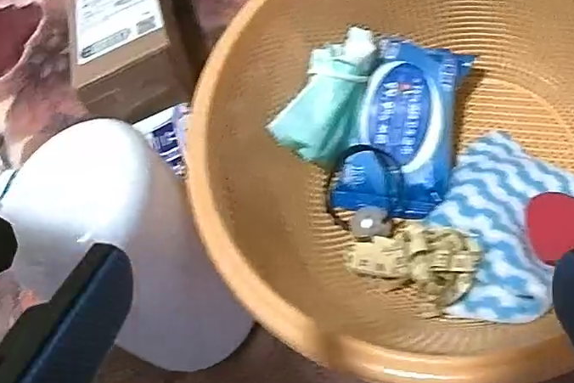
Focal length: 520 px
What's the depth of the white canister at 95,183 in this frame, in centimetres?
Roughly 22.3 cm from the viewpoint.
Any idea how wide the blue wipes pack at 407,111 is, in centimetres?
6.2 cm
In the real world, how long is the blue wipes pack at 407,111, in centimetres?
About 10.7 cm, I think.
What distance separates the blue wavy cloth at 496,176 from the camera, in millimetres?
About 285 mm from the camera.
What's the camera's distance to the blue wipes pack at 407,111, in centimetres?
I'd estimate 31.9 cm.
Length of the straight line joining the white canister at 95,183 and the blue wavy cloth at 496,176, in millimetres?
Roughly 211 mm.
